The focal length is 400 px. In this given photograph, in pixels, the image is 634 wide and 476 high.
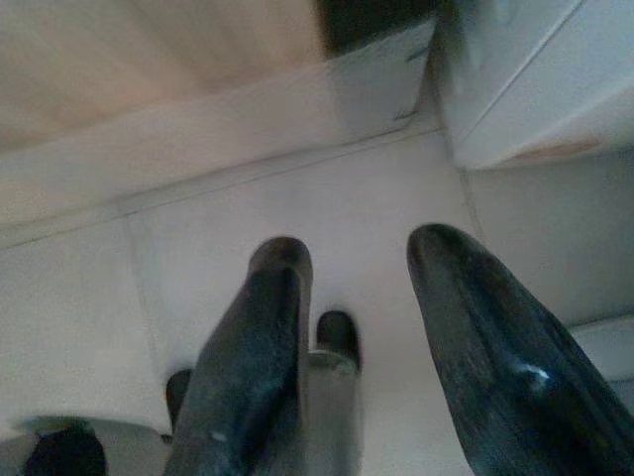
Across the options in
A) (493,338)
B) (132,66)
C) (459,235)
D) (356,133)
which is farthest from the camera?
(356,133)

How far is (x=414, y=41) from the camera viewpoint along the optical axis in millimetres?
403

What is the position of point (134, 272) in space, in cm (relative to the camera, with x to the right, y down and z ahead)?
(-31.8, 7.0, 70.6)

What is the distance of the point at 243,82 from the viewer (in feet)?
1.38

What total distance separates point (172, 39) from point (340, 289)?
43.6 centimetres

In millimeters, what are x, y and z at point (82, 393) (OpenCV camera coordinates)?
(-412, 285, 711)

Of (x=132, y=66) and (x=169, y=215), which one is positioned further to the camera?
(x=169, y=215)

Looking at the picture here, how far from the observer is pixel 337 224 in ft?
2.16

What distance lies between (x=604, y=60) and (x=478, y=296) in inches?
10.16

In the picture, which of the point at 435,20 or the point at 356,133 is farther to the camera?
the point at 356,133

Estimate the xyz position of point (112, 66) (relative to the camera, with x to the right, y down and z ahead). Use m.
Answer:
(-0.182, -0.148, 0.361)

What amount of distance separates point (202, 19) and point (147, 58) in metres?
0.07

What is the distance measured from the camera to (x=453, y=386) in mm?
75

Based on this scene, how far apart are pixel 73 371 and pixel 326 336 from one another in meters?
0.46

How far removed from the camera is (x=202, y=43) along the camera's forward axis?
35.1cm

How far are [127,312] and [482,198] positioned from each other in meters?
0.63

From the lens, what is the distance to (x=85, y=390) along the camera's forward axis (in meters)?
0.71

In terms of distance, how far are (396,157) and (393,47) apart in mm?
261

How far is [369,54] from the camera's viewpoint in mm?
407

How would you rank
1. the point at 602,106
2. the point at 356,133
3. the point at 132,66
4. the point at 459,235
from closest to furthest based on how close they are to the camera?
1. the point at 459,235
2. the point at 602,106
3. the point at 132,66
4. the point at 356,133

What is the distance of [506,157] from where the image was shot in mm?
473

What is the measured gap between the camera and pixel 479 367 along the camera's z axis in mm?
64

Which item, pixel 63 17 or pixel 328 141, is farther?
pixel 328 141
